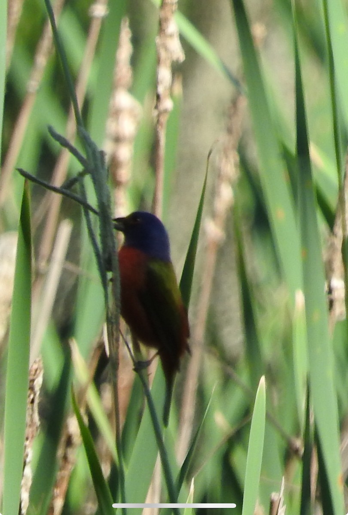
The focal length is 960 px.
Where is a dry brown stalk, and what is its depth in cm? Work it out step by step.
Position in the image: (210, 266)
Edges: (179, 461), (239, 96)
Size in the image = √((239 − 179)² + (461 − 96)²) = 370 px
Real size ≈ 25.0 cm
Distance = focal length × real size / size in the image = 960 × 25.0 / 370 = 64.9 cm
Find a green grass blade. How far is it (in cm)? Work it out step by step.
Position in the image: (193, 249)
Edges: (183, 303), (208, 156)
Size in the image = √((208 − 183)² + (303 − 156)²) = 149 px
Real size ≈ 9.1 cm
Distance = focal length × real size / size in the image = 960 × 9.1 / 149 = 58.6 cm
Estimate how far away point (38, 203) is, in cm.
69.4
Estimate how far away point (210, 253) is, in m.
0.67
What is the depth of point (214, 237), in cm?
65.9
